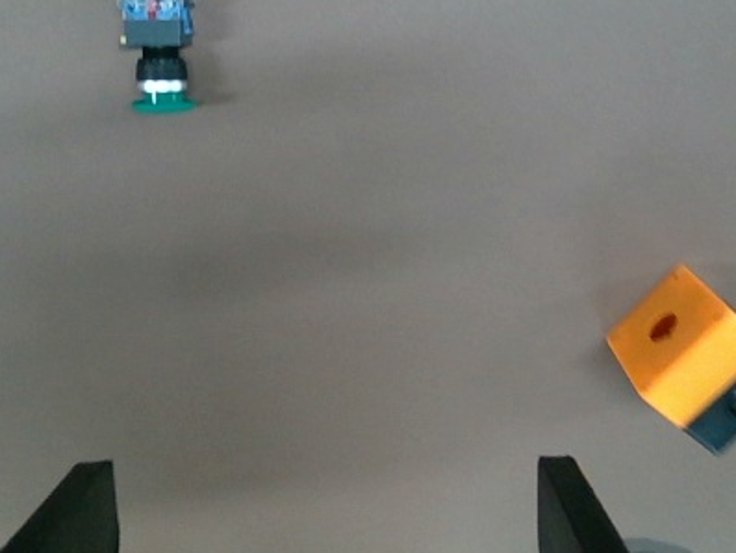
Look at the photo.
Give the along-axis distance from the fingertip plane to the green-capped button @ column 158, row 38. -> 26.0 cm.
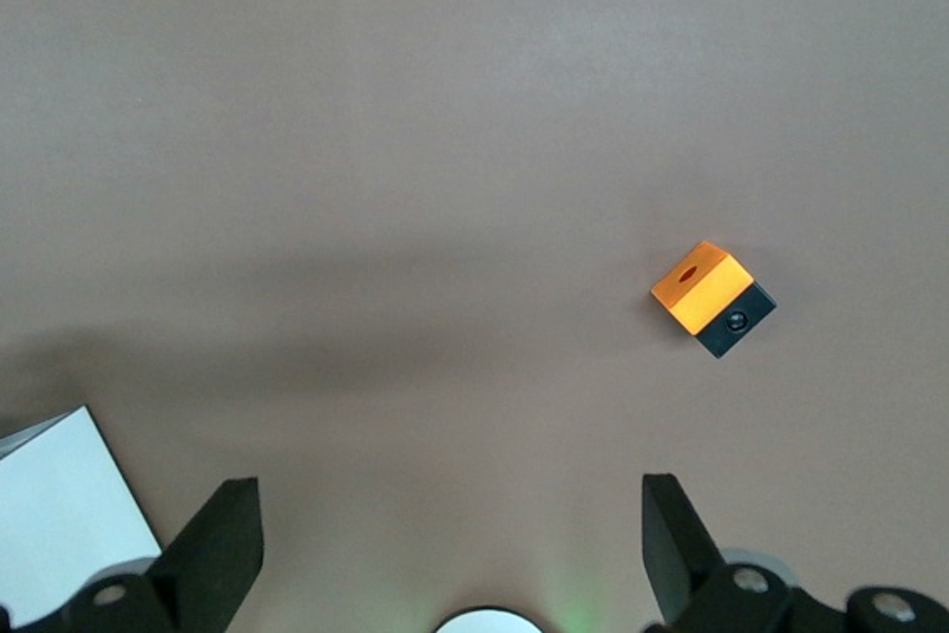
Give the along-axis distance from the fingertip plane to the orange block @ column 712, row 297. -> 39.5 cm.
